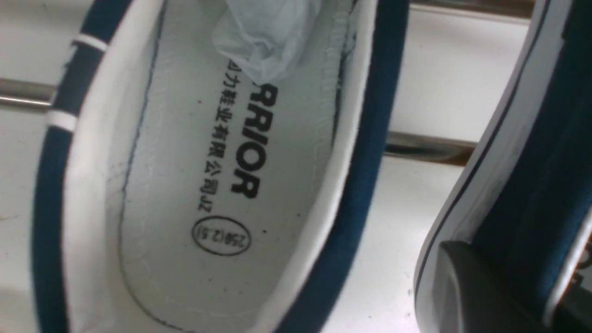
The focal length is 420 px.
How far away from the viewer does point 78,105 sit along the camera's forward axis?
8.3 cm

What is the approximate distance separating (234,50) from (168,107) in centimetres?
2.6

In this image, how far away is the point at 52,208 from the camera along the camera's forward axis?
0.077 meters

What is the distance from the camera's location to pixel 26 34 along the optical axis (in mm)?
228

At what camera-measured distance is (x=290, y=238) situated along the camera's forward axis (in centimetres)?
12.1

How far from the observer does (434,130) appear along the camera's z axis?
0.226 metres

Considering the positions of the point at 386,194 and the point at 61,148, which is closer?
the point at 61,148

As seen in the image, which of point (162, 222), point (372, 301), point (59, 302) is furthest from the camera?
point (372, 301)

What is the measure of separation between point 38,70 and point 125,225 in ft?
0.509

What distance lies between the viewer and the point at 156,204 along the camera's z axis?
0.121m

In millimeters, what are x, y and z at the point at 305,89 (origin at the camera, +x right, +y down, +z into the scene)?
(3, -25, 127)

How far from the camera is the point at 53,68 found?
226mm

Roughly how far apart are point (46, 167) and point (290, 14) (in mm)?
75

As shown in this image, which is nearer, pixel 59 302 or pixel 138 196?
pixel 59 302

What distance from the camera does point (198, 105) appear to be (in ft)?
0.418

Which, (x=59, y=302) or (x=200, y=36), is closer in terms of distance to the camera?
(x=59, y=302)

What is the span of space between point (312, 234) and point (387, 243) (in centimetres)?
14.7

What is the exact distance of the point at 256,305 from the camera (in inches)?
4.56

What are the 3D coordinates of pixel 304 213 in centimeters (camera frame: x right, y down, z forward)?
(0.2, 1.2, 12.2)

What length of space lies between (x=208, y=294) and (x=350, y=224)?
0.055 m

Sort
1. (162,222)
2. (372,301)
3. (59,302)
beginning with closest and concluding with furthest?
(59,302) < (162,222) < (372,301)

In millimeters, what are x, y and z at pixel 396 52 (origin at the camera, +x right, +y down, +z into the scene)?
(22, -26, 91)

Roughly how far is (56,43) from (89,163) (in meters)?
0.183
